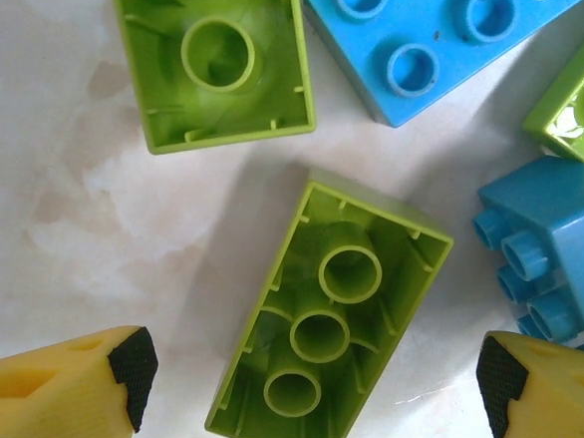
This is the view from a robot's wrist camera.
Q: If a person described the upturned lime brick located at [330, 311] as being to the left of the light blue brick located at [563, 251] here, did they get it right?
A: yes
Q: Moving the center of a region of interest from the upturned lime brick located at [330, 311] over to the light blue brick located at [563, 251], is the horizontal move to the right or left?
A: right
